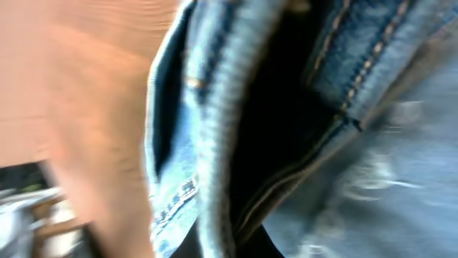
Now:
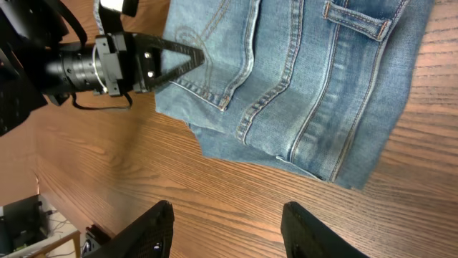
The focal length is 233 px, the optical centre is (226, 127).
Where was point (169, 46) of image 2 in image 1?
moved
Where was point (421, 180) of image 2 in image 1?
out of view
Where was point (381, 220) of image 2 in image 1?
out of view
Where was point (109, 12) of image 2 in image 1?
out of view
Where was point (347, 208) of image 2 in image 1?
out of view
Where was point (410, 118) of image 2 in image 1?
out of view
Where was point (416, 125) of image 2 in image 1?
out of view
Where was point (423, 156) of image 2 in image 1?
out of view
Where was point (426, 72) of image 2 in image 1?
out of view
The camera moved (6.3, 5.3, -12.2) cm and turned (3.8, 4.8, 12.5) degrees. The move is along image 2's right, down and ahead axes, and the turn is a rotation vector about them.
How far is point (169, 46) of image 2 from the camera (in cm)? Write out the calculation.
Match in image 1: it moved, so can't triangulate
Depth by eye ≈ 26.1 cm
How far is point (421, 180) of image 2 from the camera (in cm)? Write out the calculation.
Match in image 1: out of view, so can't triangulate
Depth by eye ≈ 19.7 cm
